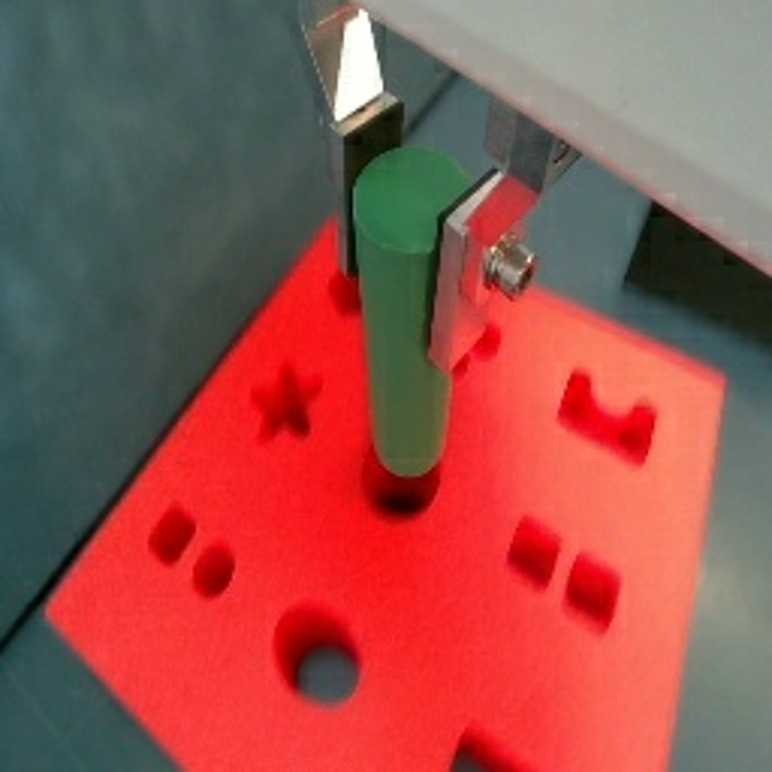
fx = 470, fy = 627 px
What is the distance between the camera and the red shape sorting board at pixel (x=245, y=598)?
7.7 inches
